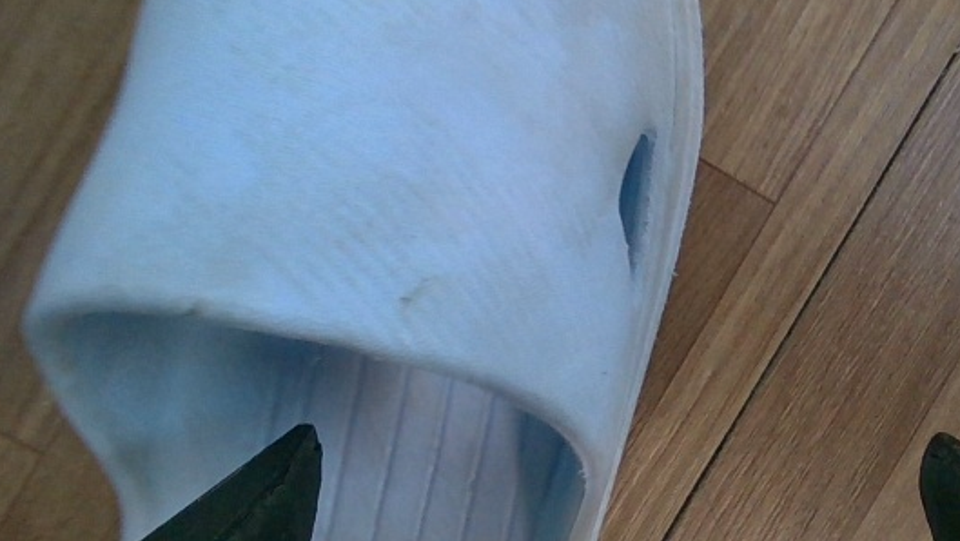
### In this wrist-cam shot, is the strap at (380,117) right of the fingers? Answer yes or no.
no

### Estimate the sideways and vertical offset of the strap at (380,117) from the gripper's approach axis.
left 1.2 inches, up 1.7 inches

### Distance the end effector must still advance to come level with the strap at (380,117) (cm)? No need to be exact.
about 1 centimetre

